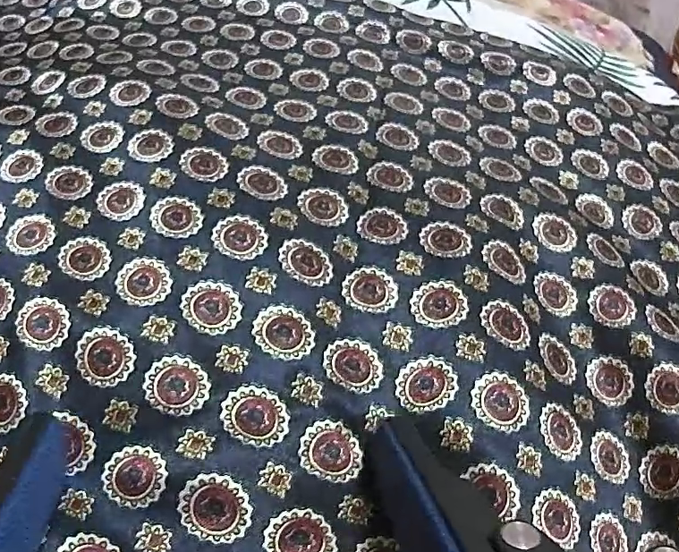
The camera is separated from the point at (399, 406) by 12.9 cm.
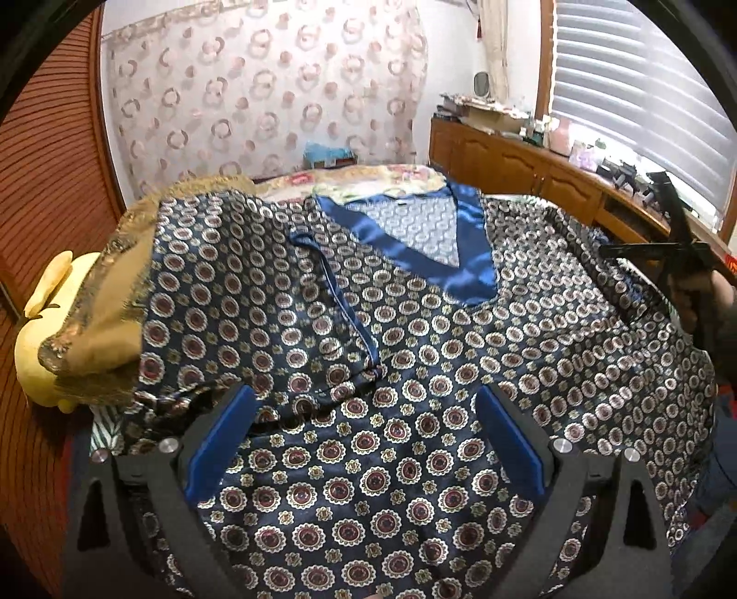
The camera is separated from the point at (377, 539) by 10.0 cm.
